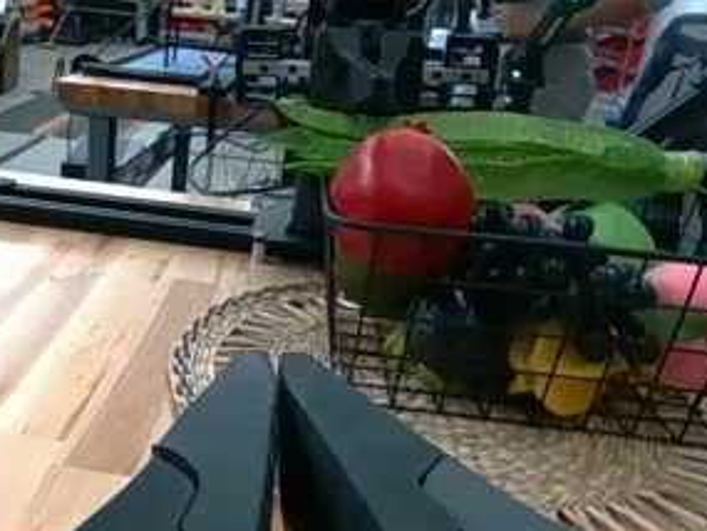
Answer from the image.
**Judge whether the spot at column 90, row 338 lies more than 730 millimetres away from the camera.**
No.

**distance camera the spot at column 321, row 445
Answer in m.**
About 0.080 metres from the camera.

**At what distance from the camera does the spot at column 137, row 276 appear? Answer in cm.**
The camera is 65.3 centimetres from the spot at column 137, row 276.

